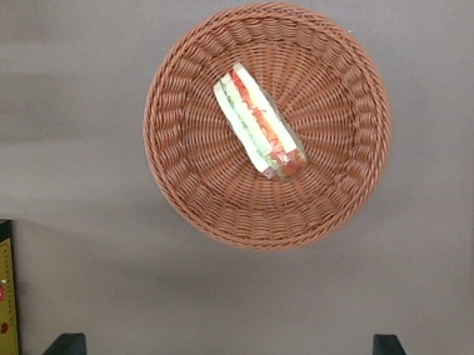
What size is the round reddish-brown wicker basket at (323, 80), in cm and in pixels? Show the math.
Physical size ~ 29.1 cm
Edge pixels: (267, 3), (267, 249)
Size in pixels = 249 - 3 = 246 px
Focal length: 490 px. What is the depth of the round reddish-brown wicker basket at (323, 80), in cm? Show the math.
Distance = focal length * physical size / size in pixels = 490 * 29.1 / 246 = 58.0 cm
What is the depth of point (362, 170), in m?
0.599
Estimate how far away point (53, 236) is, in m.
0.666
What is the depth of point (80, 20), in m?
0.608
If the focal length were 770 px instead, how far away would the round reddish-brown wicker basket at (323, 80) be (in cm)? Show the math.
Distance = focal length * physical size / size in pixels = 770 * 29.1 / 246 = 91.1 cm
